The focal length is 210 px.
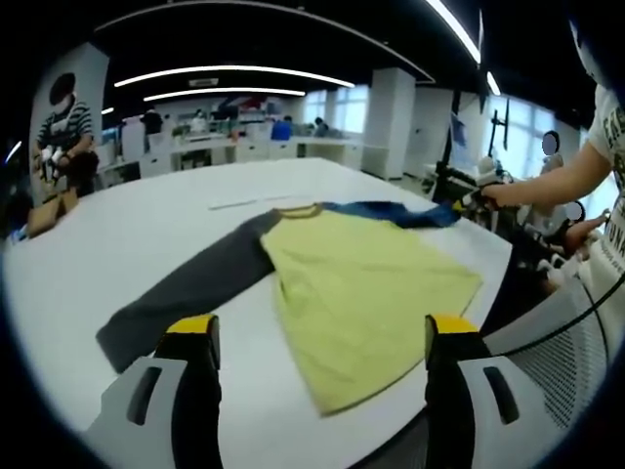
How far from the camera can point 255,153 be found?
2269 mm

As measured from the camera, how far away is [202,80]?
3553mm

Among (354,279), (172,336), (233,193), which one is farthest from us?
(233,193)

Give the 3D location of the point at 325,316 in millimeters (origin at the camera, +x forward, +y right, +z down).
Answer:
(248, 6, 106)

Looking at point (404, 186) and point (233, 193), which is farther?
point (404, 186)

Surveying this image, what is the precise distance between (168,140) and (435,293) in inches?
100.34

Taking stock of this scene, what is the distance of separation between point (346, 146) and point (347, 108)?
258.8cm

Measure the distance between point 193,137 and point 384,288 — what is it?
544.6 centimetres

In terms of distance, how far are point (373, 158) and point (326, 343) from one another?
4.34 m

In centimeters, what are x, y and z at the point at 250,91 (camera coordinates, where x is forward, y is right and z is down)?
(459.8, -197.6, -394.7)

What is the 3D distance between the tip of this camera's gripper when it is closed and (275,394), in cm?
11.7

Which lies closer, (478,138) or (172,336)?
(172,336)

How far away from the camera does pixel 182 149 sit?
1.85 m

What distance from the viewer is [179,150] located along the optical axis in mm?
1813

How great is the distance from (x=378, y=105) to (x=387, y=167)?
4.585 ft

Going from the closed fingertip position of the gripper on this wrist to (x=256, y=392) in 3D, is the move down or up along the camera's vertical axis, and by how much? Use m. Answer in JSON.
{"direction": "down", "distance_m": 0.106}

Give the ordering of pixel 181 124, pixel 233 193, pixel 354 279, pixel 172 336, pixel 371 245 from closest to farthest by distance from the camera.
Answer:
1. pixel 172 336
2. pixel 354 279
3. pixel 371 245
4. pixel 233 193
5. pixel 181 124

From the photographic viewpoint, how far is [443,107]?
3.36 metres

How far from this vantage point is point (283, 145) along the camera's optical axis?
7.910ft

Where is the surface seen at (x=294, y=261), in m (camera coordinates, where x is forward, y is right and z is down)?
(0.332, -0.043, 0.047)

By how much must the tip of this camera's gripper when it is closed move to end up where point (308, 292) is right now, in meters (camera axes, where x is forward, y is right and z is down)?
(0.156, -0.015, 0.034)

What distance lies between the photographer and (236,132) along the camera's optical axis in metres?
2.46

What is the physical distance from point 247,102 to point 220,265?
6052 millimetres

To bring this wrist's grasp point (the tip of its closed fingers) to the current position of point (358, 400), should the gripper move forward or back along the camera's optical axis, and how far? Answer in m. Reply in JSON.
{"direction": "forward", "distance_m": 0.026}

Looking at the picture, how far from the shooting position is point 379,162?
4.00 meters

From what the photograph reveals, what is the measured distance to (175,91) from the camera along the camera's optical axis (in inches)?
134.07

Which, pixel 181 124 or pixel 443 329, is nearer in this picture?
pixel 443 329
